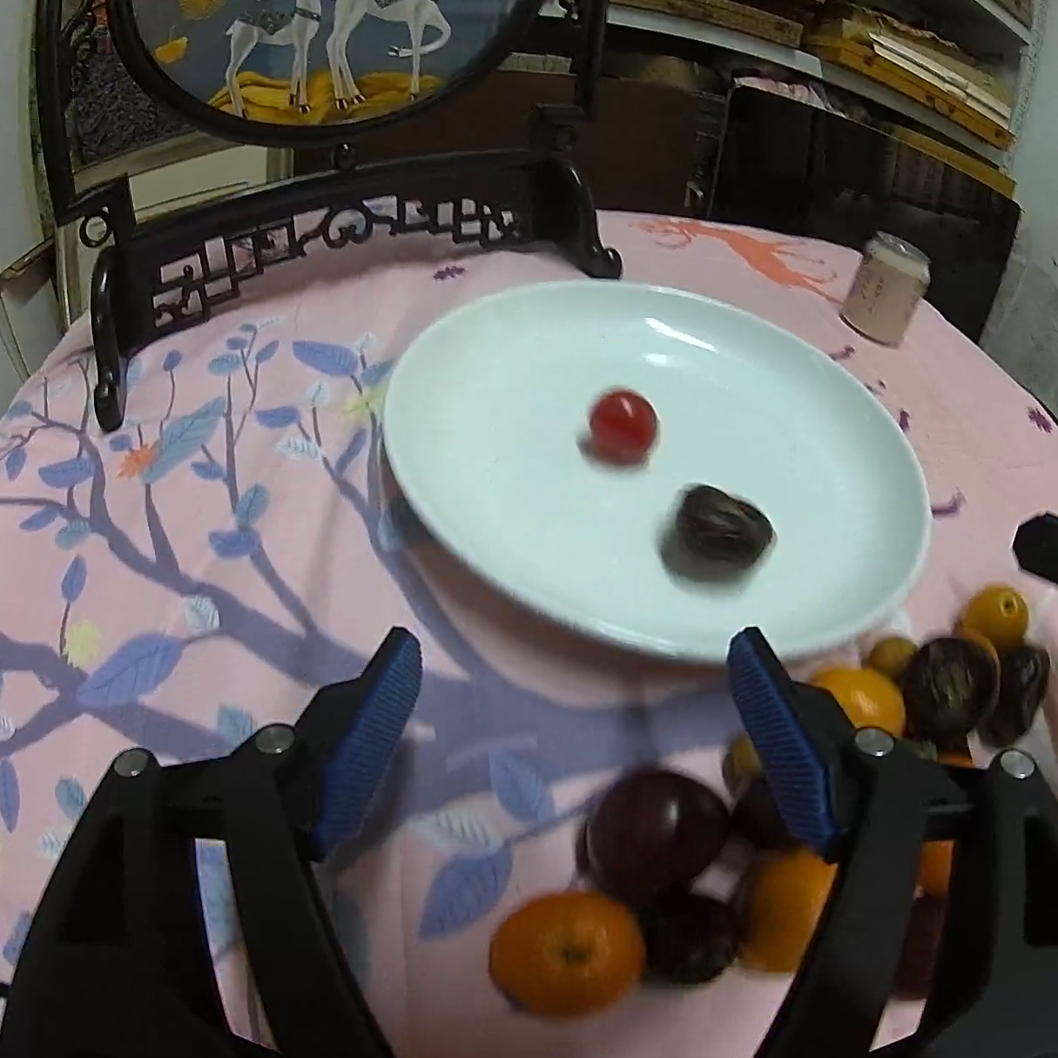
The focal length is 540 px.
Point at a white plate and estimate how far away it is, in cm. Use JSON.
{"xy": [859, 500], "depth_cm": 24.1}
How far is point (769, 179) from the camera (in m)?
0.95
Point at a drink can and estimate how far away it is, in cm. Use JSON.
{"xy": [885, 288], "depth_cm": 37.7}
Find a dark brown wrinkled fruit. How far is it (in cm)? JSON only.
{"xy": [724, 534], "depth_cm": 18.9}
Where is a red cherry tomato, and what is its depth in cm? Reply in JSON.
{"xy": [623, 424], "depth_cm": 23.0}
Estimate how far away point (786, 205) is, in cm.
99.8
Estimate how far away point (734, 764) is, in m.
0.15
